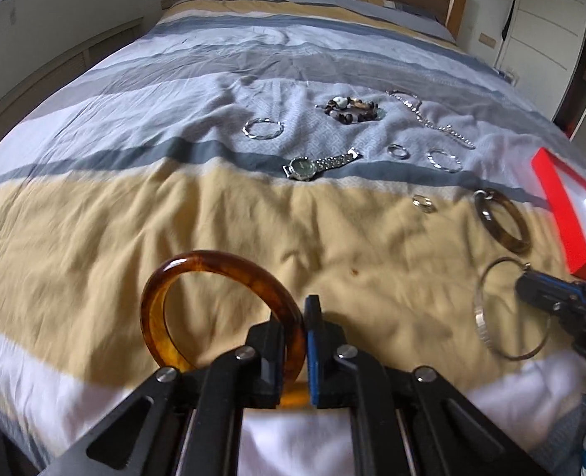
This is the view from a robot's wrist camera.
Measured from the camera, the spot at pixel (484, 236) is 17 cm away.
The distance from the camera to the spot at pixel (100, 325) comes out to 11 cm.
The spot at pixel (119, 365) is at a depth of 11 cm.
